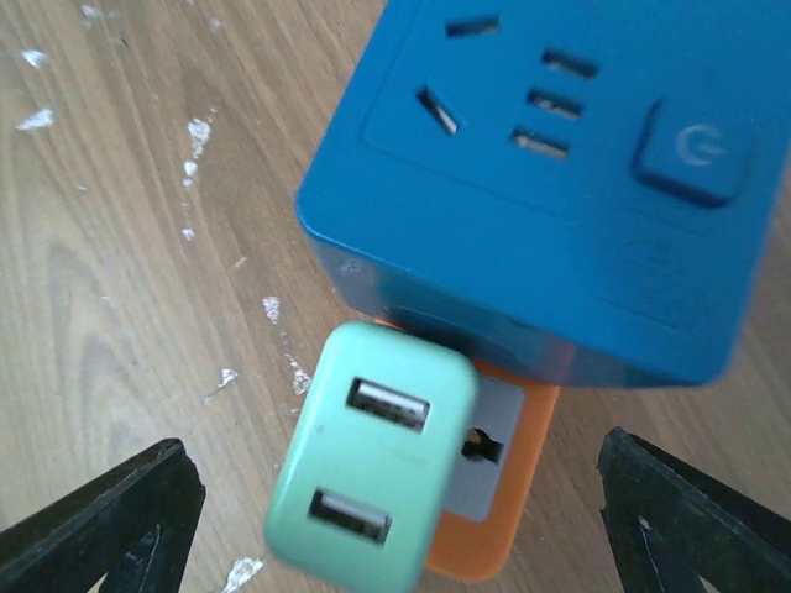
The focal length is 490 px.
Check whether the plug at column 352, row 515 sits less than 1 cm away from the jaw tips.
no
